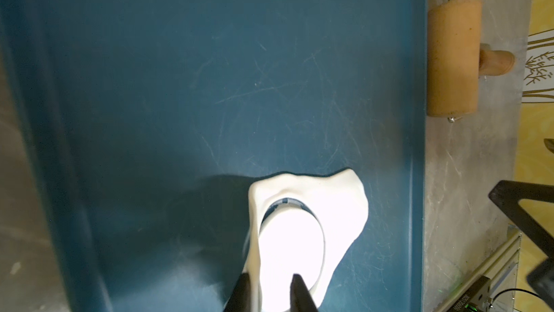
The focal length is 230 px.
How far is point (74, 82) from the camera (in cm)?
9.0
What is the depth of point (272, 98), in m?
0.136
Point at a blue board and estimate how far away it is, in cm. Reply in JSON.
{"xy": [198, 76], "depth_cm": 11.4}
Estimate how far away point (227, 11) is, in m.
0.119
